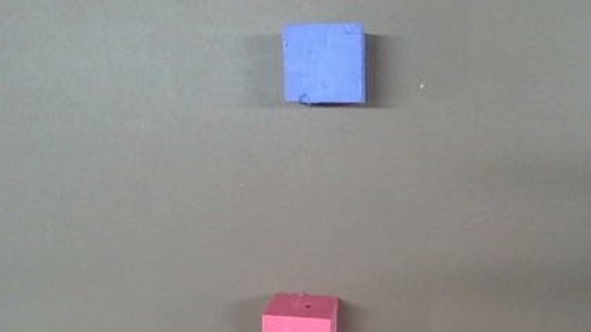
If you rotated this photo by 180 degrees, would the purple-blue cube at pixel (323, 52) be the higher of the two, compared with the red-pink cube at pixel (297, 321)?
no

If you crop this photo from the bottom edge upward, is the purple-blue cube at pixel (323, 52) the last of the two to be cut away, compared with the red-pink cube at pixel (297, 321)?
yes

